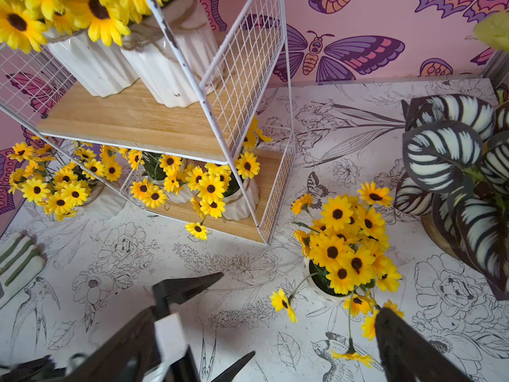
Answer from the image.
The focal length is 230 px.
the white twine-wrapped sunflower pot located at (237, 209) lateral position vs fingertips - Left by 5.1 cm.
the white twine-wrapped sunflower pot located at (237, 209) range from camera - 40.7 cm.
